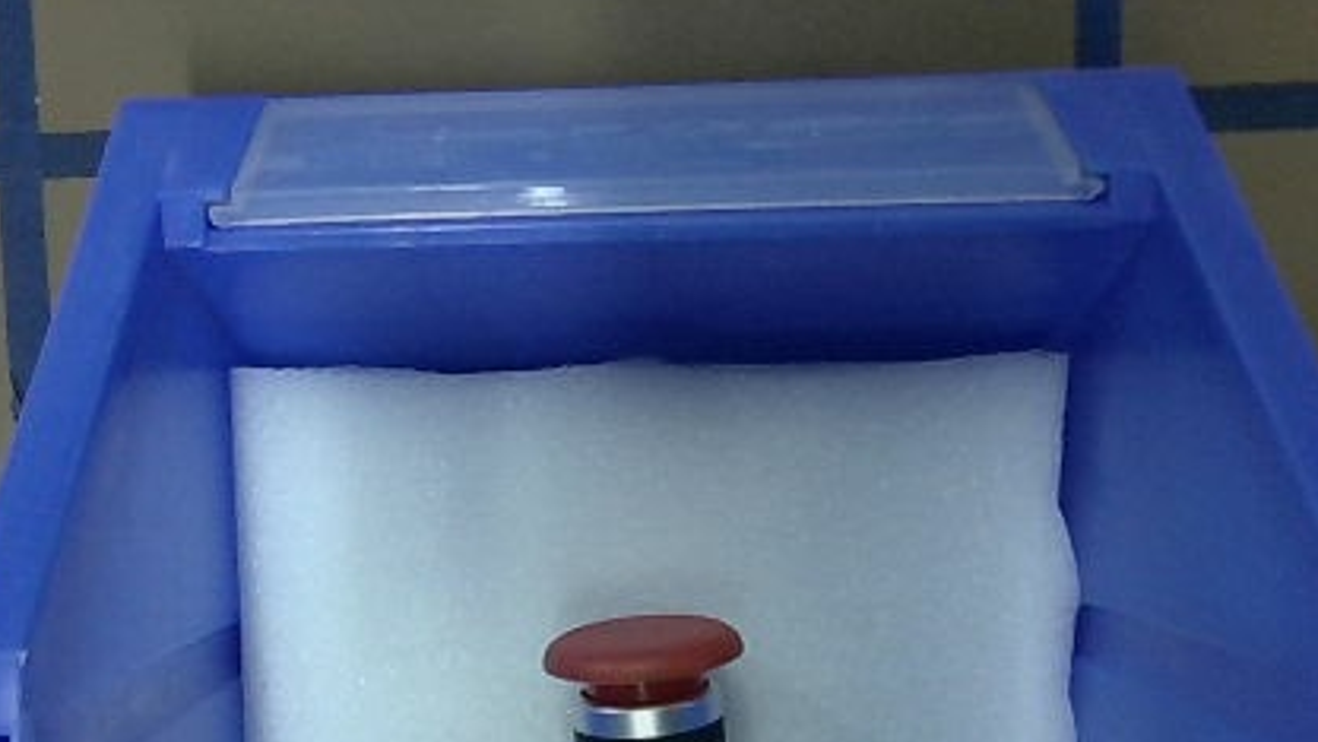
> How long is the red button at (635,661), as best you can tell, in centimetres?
That's around 3.5 cm.
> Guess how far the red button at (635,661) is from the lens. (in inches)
About 10.7 in.
